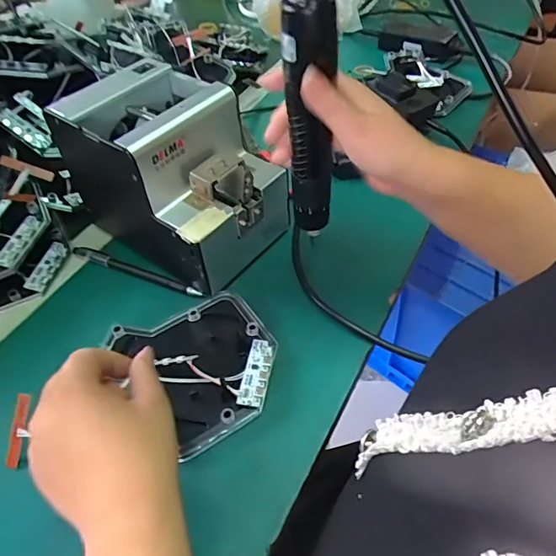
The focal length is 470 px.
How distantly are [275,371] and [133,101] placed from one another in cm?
29.2

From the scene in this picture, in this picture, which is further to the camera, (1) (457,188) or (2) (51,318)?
(2) (51,318)

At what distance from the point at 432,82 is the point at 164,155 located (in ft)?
1.44

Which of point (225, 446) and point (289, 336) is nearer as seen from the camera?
point (225, 446)

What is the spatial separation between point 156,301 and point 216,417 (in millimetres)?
143

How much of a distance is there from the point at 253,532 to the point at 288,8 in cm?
35.1

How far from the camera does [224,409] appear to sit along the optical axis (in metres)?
0.36

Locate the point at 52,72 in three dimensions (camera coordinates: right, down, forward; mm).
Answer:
(-271, -247, 563)

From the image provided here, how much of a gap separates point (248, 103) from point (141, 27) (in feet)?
0.70

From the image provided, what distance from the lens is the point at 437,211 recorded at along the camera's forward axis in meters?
0.37

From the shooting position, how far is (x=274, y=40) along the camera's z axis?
2.799 feet

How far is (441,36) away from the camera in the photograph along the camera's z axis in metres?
0.75

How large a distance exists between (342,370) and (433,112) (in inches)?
15.87

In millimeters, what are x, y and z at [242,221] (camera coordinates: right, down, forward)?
(-33, -52, 428)

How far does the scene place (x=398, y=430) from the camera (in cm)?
23.2

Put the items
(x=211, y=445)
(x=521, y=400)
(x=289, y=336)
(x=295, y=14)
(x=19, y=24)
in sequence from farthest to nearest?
(x=19, y=24) → (x=289, y=336) → (x=211, y=445) → (x=295, y=14) → (x=521, y=400)

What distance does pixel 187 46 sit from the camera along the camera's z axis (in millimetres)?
684

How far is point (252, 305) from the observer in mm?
435

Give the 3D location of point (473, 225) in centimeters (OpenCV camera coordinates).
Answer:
(15.3, -4.1, 36.7)

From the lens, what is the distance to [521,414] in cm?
18.2

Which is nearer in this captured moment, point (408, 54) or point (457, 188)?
point (457, 188)

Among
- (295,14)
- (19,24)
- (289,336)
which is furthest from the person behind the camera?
(19,24)

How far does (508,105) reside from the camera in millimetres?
285
